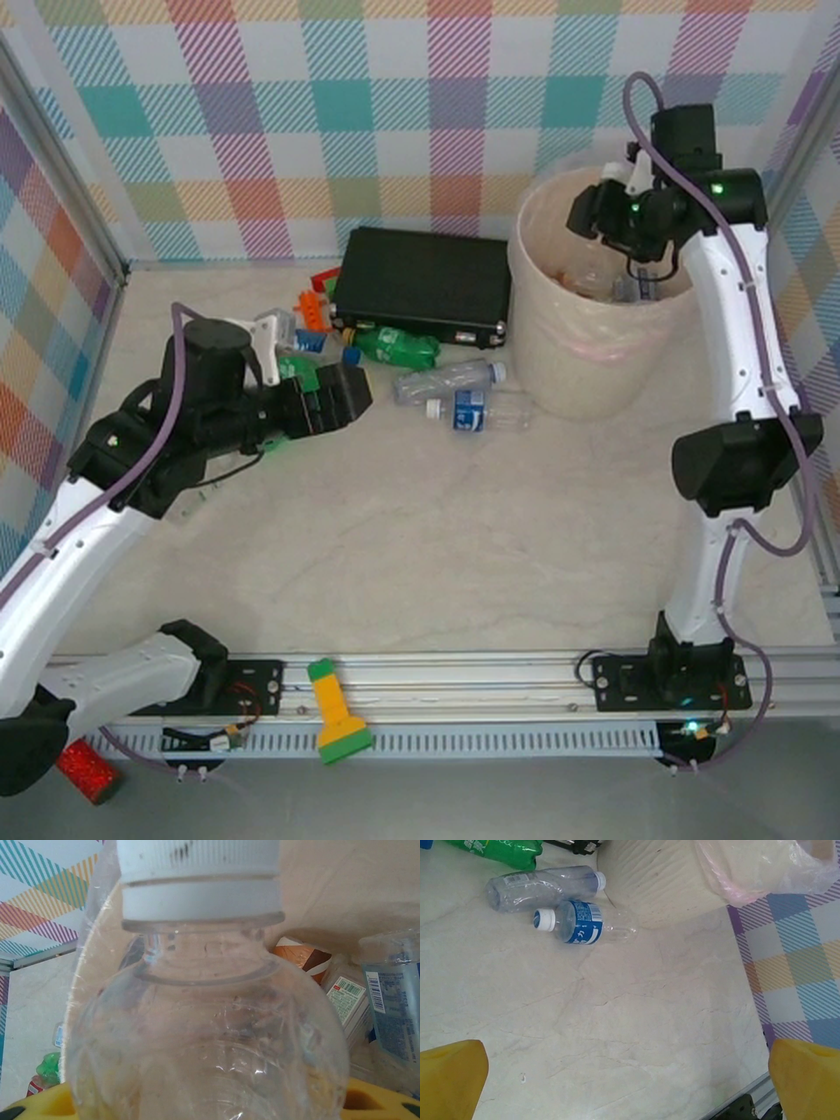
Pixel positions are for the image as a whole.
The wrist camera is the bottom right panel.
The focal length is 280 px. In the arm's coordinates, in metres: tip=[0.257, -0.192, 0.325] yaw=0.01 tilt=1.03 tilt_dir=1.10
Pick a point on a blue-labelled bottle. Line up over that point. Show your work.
Blue-labelled bottle: at (579, 922)
Spot straight below the gripper: (459, 1066)
Offset right in the picture ≈ 0.100 m
Offset up in the picture ≈ 0.184 m
Picture right, in the arm's axes = (cos(yaw), sin(yaw)) = (cos(0.01), sin(0.01)) = (1.000, 0.010)
Picture up, in the arm's axes = (-sin(yaw), cos(yaw)) = (-0.010, 1.000)
Move = offset right · picture right + offset up · picture up = 0.100 · (1.000, 0.010) + 0.184 · (-0.010, 1.000) = (0.098, 0.185) m
Target = tip + move = (0.257, -0.192) + (0.098, 0.185) = (0.355, -0.007) m
Length of the move = √(0.098² + 0.185²) = 0.209 m
Lined up to begin with (within 0.02 m)? 0.209 ≥ 0.02, so no
